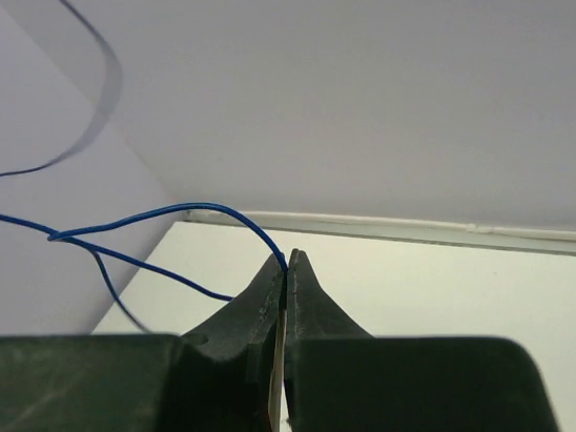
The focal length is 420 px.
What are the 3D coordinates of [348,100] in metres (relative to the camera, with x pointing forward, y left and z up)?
(0.504, -0.074, 0.142)

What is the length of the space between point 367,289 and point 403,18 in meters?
0.344

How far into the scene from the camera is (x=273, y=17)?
459 millimetres

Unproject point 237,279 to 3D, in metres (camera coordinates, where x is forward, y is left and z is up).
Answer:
(0.703, 0.085, -0.105)

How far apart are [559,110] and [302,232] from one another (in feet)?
1.384

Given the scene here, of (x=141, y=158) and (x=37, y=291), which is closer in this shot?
(x=37, y=291)

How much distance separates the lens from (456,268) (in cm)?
53.3

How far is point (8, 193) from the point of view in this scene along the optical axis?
67.1cm

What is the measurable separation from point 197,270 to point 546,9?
0.637m

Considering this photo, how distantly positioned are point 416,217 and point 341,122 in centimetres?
19.4

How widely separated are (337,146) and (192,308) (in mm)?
360

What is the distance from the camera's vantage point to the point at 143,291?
792 mm

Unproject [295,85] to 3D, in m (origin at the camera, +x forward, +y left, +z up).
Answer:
(0.523, -0.010, 0.165)

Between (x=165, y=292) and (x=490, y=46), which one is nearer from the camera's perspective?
(x=490, y=46)

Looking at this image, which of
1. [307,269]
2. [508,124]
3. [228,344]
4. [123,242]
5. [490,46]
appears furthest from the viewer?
[123,242]

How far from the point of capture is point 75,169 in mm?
752

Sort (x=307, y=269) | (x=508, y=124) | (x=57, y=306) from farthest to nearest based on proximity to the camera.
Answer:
(x=57, y=306), (x=508, y=124), (x=307, y=269)

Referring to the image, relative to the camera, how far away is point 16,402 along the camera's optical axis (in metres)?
0.032

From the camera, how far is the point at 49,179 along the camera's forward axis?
719mm

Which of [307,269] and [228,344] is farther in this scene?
[307,269]

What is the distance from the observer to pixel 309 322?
0.276 feet

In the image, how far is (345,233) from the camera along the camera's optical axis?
674 mm

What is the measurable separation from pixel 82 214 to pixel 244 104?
1.279 ft
